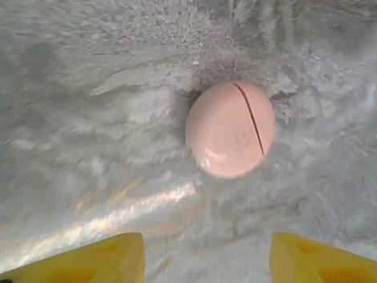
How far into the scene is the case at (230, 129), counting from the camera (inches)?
About 5.8 inches
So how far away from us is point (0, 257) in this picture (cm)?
About 13.7 centimeters
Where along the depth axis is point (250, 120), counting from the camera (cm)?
About 15.2 centimeters
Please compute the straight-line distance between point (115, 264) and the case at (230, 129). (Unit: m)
About 0.091 meters
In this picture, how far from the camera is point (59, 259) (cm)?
About 7.5 centimeters
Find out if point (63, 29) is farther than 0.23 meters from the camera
No
